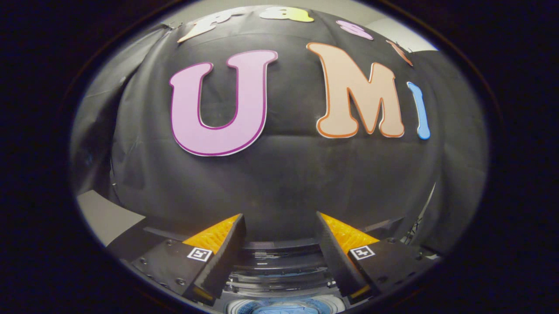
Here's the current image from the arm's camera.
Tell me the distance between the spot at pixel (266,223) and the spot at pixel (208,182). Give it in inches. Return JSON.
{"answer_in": 8.0}
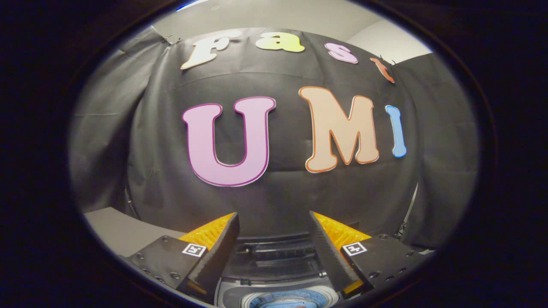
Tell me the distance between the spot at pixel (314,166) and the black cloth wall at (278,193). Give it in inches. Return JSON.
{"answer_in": 5.9}
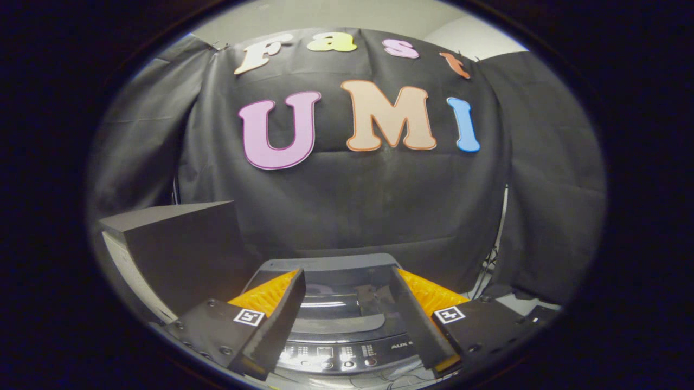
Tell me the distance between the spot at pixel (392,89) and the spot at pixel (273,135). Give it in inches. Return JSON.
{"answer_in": 19.0}
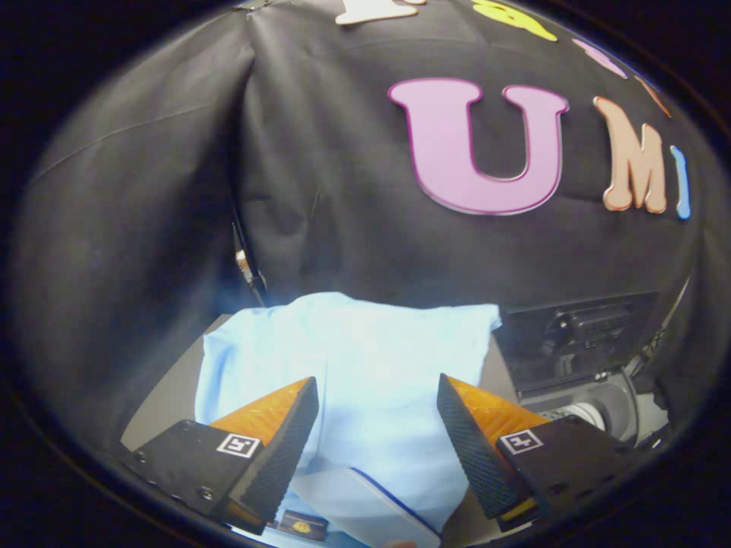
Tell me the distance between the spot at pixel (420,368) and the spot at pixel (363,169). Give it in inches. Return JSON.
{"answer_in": 14.7}
